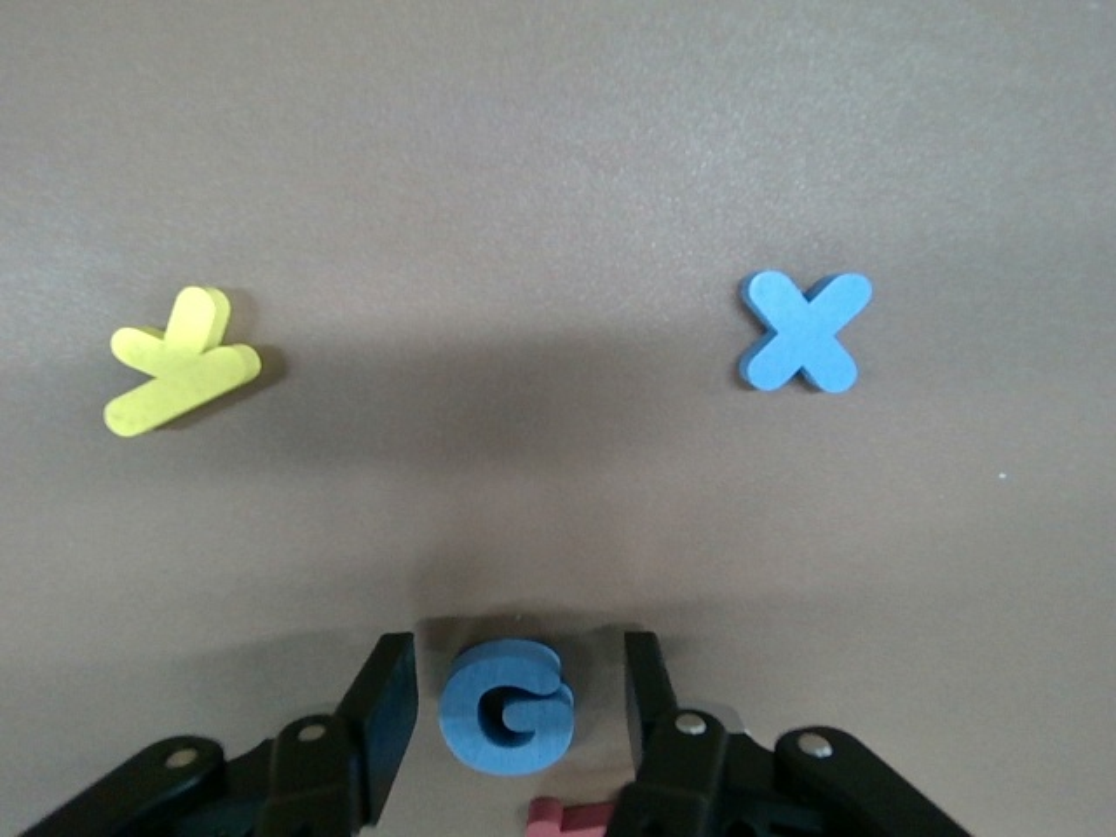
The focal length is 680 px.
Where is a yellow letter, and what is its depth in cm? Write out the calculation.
Position in the image: (180, 361)
Opposite edges: (152, 329), (192, 410)
Size in the image = √((192 − 152)² + (410 − 329)²) = 90 px
Real size ≈ 1.9 cm
Depth = focal length × real size ÷ size in the image = 680 × 1.9 ÷ 90 = 14.4 cm
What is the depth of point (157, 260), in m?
0.144
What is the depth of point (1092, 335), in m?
0.141
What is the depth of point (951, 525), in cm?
15.0
